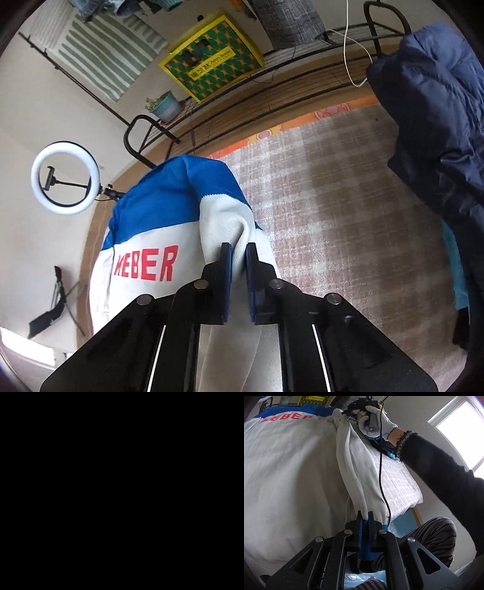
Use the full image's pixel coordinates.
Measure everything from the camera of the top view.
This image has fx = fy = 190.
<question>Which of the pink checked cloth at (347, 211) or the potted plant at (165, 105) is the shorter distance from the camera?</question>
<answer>Comparing the pink checked cloth at (347, 211) and the potted plant at (165, 105), the smaller distance from the camera belongs to the pink checked cloth.</answer>
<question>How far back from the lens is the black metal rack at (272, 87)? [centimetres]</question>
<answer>The black metal rack at (272, 87) sits 82.9 centimetres from the camera.</answer>
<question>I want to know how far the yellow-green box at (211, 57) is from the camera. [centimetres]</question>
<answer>The z-distance from the camera to the yellow-green box at (211, 57) is 51.3 centimetres.</answer>
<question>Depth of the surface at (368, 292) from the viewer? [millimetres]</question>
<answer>Along the camera's viewing axis, the surface at (368, 292) is 108 millimetres out.</answer>
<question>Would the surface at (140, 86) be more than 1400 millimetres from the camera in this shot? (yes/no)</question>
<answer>No</answer>
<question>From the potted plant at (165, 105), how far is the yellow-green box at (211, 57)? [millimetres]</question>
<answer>The real-world distance between the potted plant at (165, 105) and the yellow-green box at (211, 57) is approximately 341 millimetres.</answer>
